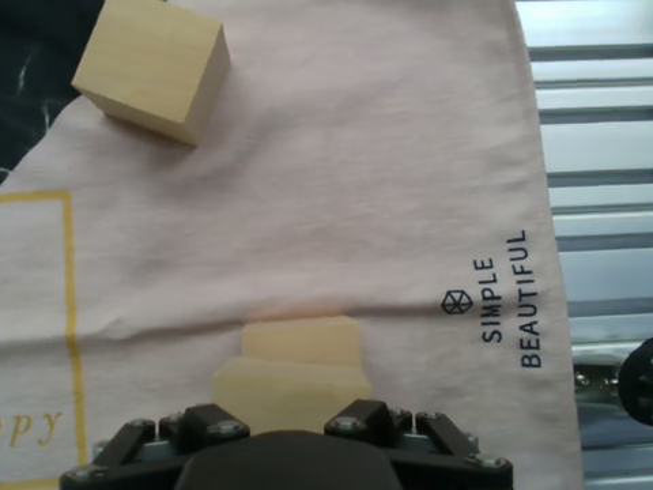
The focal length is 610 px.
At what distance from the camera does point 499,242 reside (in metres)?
0.377

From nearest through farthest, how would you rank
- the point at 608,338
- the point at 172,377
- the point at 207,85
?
the point at 207,85
the point at 172,377
the point at 608,338

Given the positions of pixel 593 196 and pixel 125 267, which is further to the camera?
pixel 593 196

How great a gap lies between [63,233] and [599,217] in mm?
327

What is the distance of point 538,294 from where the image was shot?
37.3 cm

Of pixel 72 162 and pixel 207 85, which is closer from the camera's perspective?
pixel 207 85

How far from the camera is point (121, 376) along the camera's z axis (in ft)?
1.173

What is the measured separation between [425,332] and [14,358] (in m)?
0.242

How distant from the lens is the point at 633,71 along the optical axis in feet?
1.307

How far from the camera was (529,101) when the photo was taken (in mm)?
381

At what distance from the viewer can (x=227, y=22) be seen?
377 millimetres

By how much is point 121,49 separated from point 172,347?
169 millimetres

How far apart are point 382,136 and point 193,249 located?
135 mm

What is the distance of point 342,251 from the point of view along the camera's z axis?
0.372 metres

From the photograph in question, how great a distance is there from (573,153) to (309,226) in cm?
17.2

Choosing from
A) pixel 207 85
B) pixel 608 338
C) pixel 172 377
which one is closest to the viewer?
pixel 207 85

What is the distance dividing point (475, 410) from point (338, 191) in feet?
0.506

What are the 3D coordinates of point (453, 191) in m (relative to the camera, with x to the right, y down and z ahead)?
(0.078, -0.033, 0.380)

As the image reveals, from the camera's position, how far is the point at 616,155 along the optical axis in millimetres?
394

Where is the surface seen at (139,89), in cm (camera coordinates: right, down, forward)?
(-9.6, -8.0, 31.2)

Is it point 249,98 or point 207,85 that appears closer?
point 207,85

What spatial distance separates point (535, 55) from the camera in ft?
1.294

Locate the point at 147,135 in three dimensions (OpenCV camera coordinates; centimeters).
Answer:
(-10.8, -6.6, 36.6)
